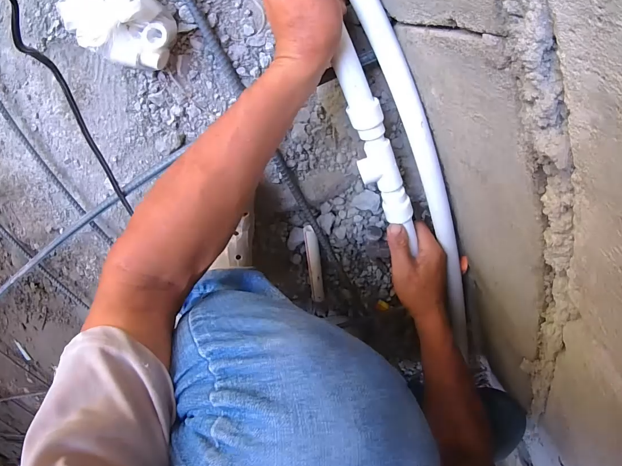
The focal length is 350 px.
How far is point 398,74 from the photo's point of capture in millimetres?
306

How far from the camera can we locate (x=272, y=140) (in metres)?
0.277

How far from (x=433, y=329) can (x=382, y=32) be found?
0.337 m

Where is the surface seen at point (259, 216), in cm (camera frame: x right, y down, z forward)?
(-7.8, -2.4, 52.7)

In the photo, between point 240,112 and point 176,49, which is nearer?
point 240,112

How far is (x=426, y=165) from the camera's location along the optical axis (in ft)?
1.219

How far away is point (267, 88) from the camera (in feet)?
0.844

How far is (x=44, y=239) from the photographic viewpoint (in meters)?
0.475

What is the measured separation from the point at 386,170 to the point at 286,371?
0.267 m

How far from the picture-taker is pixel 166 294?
0.829 ft

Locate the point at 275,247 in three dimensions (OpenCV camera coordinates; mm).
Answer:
(-56, 23, 562)

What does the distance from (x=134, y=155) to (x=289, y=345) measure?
1.210ft

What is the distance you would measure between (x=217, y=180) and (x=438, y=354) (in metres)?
0.326

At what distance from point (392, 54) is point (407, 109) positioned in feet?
0.200

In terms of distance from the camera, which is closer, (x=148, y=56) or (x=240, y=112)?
(x=240, y=112)

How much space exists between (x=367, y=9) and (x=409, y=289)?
0.307m

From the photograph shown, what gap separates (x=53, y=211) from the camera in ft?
1.476

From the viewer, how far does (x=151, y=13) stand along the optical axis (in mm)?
277

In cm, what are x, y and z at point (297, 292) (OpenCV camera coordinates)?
(-2.4, 10.6, 61.9)

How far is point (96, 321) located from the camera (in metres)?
0.201
